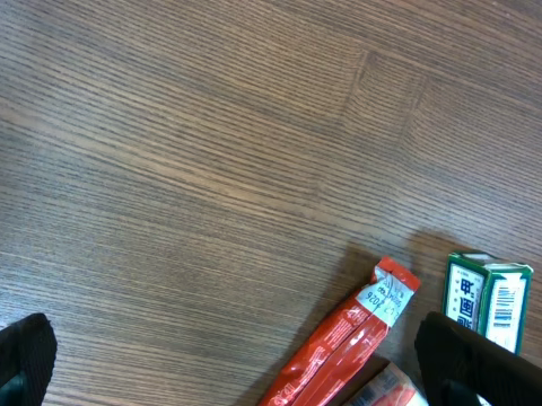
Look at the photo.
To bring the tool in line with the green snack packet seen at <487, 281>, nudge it right.
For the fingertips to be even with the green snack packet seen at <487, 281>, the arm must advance 3 inches.
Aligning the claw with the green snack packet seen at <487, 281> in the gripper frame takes 5 inches to the right and 2 inches down.
